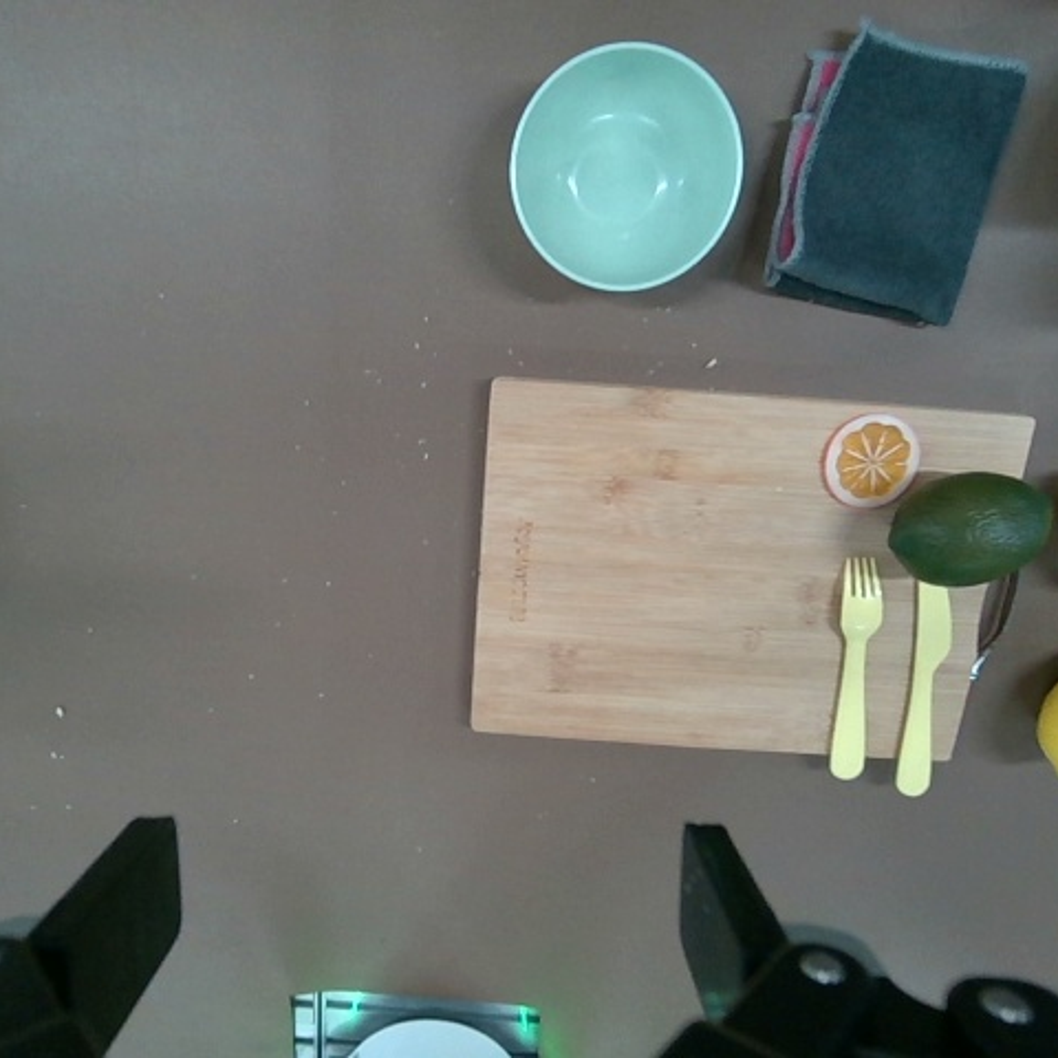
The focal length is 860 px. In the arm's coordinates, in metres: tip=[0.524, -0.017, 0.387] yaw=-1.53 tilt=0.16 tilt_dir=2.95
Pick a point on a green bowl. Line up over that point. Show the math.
Green bowl: at (629, 148)
Where the gripper would land: (492, 466)
Gap right in the image ≈ 0.078 m
Gap up in the image ≈ 0.180 m
Image right, in the arm's axes = (cos(yaw), sin(yaw)) = (cos(-1.53), sin(-1.53)) = (0.041, -0.999)
Image up, in the arm's axes = (-sin(yaw), cos(yaw)) = (0.999, 0.041)
Move = gap right · image right + gap up · image up = 0.078 · (0.041, -0.999) + 0.180 · (0.999, 0.041) = (0.183, -0.071) m
Target = tip + move = (0.524, -0.017) + (0.183, -0.071) = (0.707, -0.088) m
Length of the move = √(0.183² + (-0.071)²) = 0.196 m
Already lined up (within 0.02 m)? 0.196 ≥ 0.02, so no
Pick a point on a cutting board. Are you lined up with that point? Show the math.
Cutting board: at (668, 541)
Where the gripper would land: (492, 466)
Gap right in the image ≈ 0.110 m
Gap up in the image ≈ -0.048 m
Image right, in the arm's axes = (cos(yaw), sin(yaw)) = (cos(-1.53), sin(-1.53)) = (0.041, -0.999)
Image up, in the arm's axes = (-sin(yaw), cos(yaw)) = (0.999, 0.041)
Move = gap right · image right + gap up · image up = 0.110 · (0.041, -0.999) + (-0.048) · (0.999, 0.041) = (-0.043, -0.112) m
Target = tip + move = (0.524, -0.017) + (-0.043, -0.112) = (0.481, -0.129) m
Length of the move = √((-0.043)² + (-0.112)²) = 0.120 m
Lined up (within 0.02 m)? 0.120 ≥ 0.02, so no
